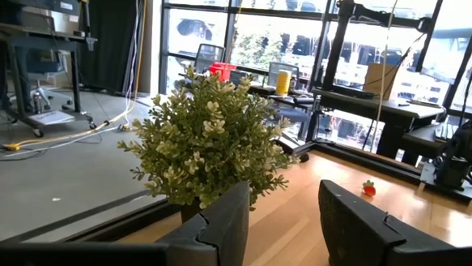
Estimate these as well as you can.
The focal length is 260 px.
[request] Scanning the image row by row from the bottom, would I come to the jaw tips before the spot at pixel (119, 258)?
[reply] No.
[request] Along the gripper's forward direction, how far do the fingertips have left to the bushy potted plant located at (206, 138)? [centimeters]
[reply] The forward offset of the bushy potted plant located at (206, 138) from the gripper's fingertips along the gripper's pointing direction is 15.2 centimeters.
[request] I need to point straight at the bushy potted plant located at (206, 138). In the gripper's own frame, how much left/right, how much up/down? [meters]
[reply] In the gripper's own frame, pointing the fingers straight at the bushy potted plant located at (206, 138) calls for a shift of 0.065 meters left and 0.024 meters down.
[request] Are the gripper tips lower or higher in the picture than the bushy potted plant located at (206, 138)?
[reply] In the picture, the gripper tips appear lower than the bushy potted plant located at (206, 138).
